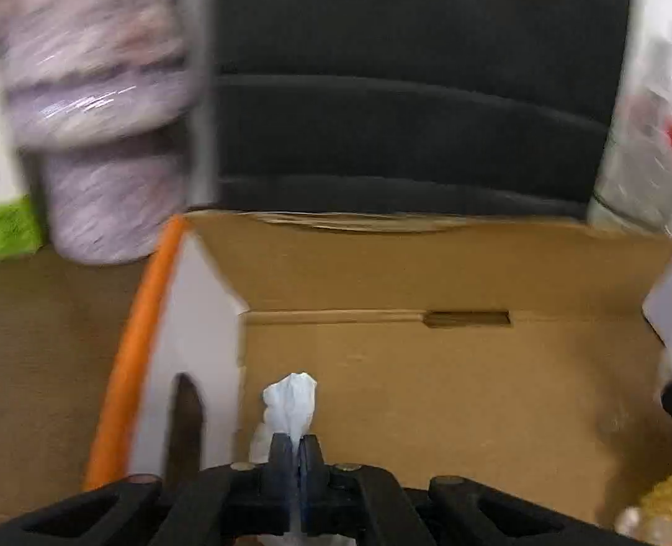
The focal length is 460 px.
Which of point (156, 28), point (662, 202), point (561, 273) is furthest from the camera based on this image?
point (662, 202)

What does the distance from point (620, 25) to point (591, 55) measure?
32mm

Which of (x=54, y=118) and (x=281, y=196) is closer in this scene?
(x=54, y=118)

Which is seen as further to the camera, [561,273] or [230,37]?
[561,273]

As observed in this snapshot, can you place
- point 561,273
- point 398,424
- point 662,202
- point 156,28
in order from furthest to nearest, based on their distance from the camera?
point 662,202 > point 561,273 > point 156,28 > point 398,424

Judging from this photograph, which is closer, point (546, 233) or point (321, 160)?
point (546, 233)

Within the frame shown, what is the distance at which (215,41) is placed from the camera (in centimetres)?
23.2

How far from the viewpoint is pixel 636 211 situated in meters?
0.304

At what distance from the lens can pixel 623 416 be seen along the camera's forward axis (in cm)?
21.7

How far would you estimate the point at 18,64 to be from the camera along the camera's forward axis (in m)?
0.208

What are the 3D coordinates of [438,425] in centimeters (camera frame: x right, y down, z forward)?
(5.0, 7.1, 20.8)

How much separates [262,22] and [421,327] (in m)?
0.194

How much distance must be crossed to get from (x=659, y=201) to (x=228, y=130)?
0.368 metres

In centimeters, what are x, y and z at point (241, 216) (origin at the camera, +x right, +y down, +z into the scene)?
(-4.6, -2.9, 22.7)

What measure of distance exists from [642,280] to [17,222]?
0.459 metres

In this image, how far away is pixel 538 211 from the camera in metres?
0.294

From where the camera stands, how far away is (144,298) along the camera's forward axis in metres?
0.160

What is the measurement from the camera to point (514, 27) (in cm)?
23.3

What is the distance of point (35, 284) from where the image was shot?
27.8 cm

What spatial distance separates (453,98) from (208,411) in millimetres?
218

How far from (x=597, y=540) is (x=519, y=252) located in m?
0.212

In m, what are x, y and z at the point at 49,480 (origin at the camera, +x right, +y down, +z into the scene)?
(-0.126, 0.089, 0.162)

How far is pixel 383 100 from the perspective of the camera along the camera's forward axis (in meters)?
0.259
